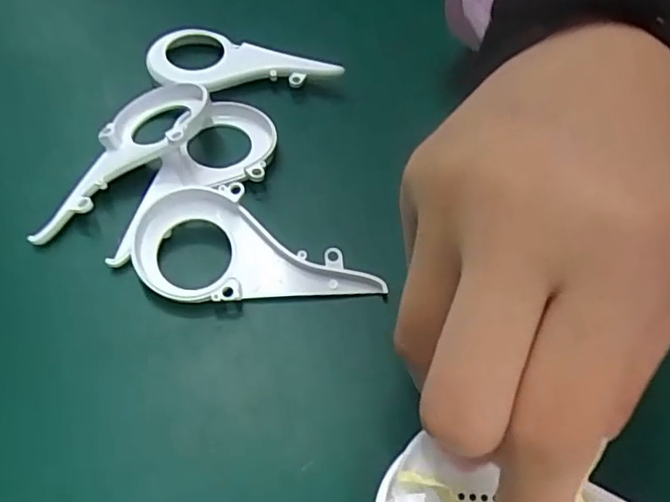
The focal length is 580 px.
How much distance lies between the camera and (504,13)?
0.180 meters

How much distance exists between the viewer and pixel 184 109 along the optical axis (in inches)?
10.36

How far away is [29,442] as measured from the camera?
0.678 m

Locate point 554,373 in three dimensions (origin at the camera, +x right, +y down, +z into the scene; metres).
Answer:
(0.043, 0.024, 0.116)

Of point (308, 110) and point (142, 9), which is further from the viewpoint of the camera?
point (142, 9)

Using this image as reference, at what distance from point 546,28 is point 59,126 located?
1.843ft

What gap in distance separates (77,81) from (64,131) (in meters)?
0.065

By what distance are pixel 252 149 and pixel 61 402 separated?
0.560m

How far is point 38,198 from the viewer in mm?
633

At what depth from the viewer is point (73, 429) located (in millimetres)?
688

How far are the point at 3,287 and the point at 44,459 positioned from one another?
8.32 inches

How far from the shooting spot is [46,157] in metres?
0.617

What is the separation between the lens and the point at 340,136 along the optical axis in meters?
0.304

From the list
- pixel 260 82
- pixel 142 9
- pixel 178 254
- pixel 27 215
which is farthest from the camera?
pixel 27 215

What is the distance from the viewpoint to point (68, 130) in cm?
60.7

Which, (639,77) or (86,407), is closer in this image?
(639,77)

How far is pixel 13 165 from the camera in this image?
0.617 m

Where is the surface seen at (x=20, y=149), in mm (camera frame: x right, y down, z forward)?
(-337, -109, 611)

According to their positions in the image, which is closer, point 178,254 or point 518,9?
point 518,9

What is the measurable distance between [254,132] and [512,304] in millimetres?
177

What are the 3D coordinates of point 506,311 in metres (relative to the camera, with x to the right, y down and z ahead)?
(0.034, 0.012, 0.118)

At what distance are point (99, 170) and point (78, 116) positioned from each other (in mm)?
401

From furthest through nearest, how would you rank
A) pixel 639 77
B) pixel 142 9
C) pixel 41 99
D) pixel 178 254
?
pixel 41 99 → pixel 142 9 → pixel 178 254 → pixel 639 77
